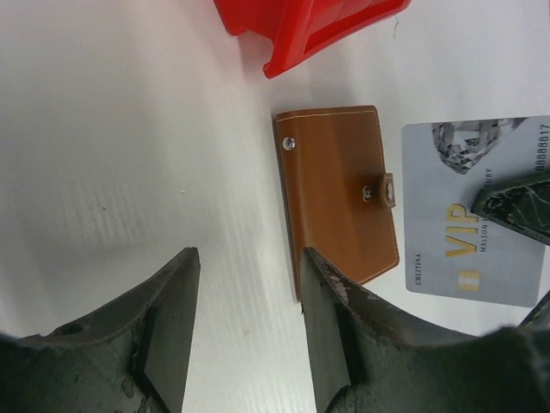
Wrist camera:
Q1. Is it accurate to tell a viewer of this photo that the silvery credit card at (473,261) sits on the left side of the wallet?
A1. No.

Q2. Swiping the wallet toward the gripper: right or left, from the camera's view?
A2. Left.

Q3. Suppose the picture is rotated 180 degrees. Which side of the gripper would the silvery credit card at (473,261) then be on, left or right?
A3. Left.

